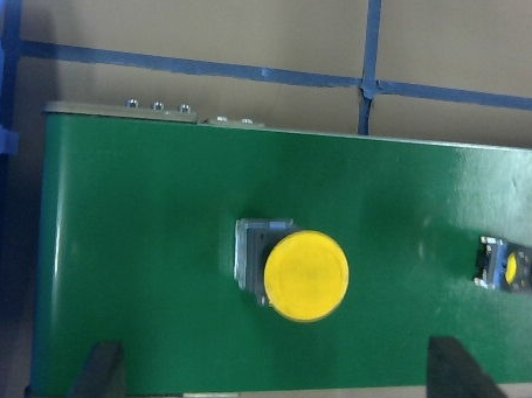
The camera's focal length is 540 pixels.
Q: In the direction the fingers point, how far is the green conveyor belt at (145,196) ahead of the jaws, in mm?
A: Approx. 132 millimetres.
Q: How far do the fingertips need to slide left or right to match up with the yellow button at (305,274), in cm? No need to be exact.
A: 2 centimetres to the right.
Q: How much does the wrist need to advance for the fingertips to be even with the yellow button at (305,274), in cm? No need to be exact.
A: Approx. 9 centimetres.
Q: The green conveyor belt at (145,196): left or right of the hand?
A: Left.
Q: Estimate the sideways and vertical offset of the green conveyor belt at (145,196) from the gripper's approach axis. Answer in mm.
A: 58 millimetres to the left; 26 millimetres up.
